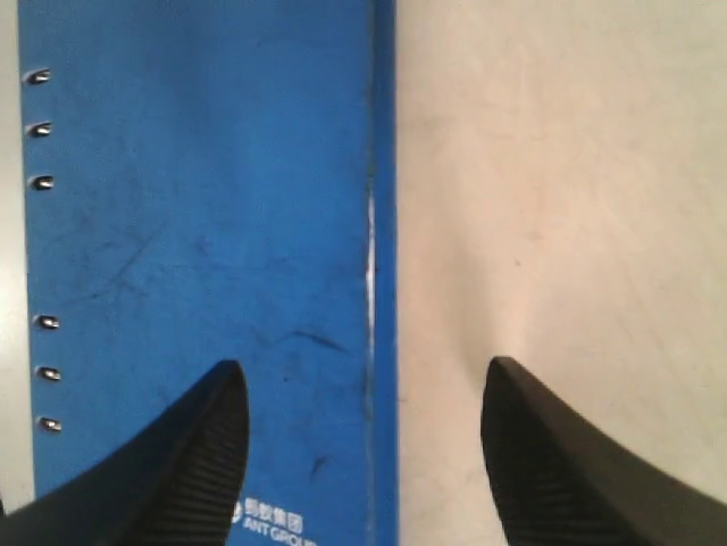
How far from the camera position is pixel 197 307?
183mm

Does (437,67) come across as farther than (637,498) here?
Yes

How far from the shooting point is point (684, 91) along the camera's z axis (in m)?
0.107

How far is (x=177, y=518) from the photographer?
0.072m

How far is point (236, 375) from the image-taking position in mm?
110

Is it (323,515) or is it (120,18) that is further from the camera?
(120,18)

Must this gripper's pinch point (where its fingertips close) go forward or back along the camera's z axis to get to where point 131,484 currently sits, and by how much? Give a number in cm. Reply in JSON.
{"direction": "back", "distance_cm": 4.7}

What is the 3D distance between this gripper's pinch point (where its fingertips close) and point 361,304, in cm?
3.3

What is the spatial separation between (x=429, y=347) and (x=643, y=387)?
0.048 metres

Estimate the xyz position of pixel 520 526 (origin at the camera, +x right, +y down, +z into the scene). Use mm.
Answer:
(25, 43, 88)

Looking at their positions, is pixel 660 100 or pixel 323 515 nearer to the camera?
pixel 660 100

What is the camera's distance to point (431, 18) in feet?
0.447

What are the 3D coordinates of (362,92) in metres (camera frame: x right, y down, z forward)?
(0.000, -0.041, 0.144)

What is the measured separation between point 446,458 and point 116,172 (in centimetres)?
15.2

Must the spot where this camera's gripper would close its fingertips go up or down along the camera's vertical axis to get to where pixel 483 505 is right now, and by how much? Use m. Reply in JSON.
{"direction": "down", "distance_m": 0.026}

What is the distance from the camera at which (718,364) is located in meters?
0.105

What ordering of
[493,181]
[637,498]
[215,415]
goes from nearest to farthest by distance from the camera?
[637,498], [215,415], [493,181]

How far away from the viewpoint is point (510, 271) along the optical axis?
12.7cm

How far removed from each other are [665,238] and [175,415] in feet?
0.314

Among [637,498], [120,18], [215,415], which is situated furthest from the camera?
[120,18]

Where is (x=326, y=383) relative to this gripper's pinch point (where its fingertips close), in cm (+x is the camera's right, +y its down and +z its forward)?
(-1.1, 0.3, 3.4)

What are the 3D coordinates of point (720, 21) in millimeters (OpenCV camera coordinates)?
(66, -42, 103)

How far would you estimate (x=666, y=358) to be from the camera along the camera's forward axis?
0.110m

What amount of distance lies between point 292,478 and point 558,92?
12.4 centimetres

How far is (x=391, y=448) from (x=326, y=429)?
20 millimetres

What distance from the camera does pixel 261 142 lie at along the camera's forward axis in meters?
0.164

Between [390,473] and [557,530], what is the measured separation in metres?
0.080
